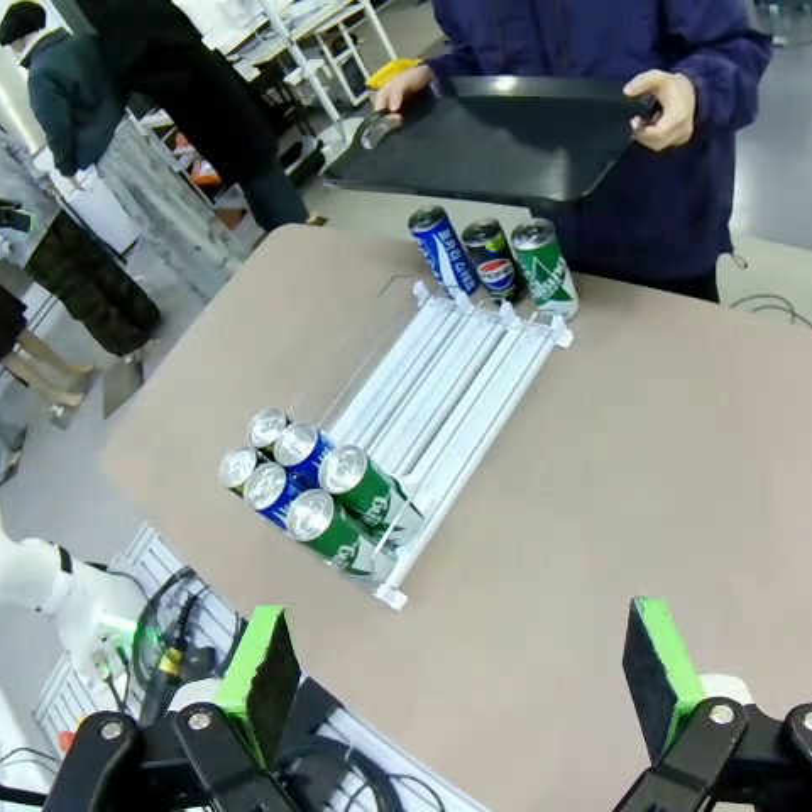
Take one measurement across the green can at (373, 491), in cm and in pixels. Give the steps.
True span ≈ 5.1 cm
Endpoints: (352, 513), (389, 476)
Span in pixels = √((389 − 352)² + (513 − 476)²) = 52 px
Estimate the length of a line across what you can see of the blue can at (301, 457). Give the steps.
True span ≈ 5.1 cm
Endpoints: (289, 471), (324, 434)
Span in pixels = √((324 − 289)² + (471 − 434)²) = 51 px
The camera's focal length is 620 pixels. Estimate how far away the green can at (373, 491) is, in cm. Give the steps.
Distance from the camera = focal length × true span ÷ span in pixels = 620 × 5.1 ÷ 52 = 60.8 cm
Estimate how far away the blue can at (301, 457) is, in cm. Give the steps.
Distance from the camera = focal length × true span ÷ span in pixels = 620 × 5.1 ÷ 51 = 62.0 cm
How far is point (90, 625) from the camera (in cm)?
82.1
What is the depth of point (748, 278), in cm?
179.6
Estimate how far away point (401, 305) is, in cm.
87.8
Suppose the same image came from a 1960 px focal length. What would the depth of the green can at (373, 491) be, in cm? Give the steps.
Distance from the camera = focal length × true span ÷ span in pixels = 1960 × 5.1 ÷ 52 = 192.2 cm
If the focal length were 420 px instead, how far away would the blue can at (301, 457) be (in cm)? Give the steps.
Distance from the camera = focal length × true span ÷ span in pixels = 420 × 5.1 ÷ 51 = 42.0 cm
